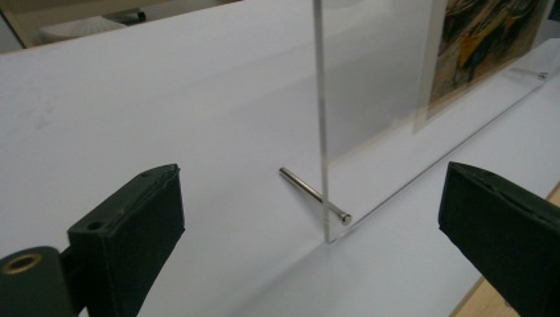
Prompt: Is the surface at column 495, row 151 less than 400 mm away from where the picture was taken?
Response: Yes.

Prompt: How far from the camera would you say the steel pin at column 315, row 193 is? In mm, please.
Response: It's 211 mm away.

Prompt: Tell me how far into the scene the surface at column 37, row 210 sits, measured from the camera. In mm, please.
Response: It's about 203 mm away.

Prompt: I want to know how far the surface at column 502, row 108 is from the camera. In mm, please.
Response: 285 mm from the camera.

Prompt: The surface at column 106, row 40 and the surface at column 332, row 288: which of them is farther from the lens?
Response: The surface at column 106, row 40 sits farther back.

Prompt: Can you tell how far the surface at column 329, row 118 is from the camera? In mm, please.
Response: Approximately 135 mm.

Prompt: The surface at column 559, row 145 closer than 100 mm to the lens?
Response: No.

